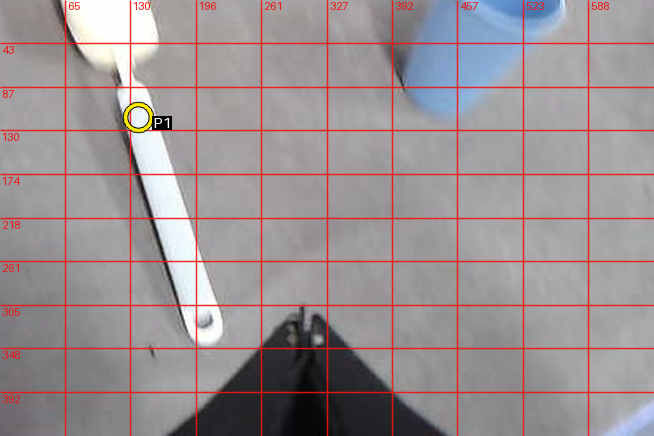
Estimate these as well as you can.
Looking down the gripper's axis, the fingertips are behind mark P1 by 30.8 centimetres.
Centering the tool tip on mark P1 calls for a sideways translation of 9.8 centimetres to the left.
